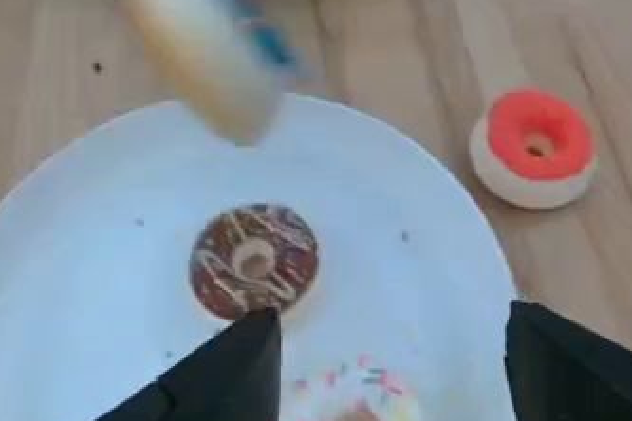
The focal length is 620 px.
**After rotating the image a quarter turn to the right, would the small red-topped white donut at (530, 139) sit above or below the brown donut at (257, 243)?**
below

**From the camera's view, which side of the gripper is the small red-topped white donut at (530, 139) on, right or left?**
right

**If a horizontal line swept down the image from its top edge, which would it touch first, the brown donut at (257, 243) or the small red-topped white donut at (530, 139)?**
the small red-topped white donut

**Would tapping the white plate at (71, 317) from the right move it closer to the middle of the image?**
no

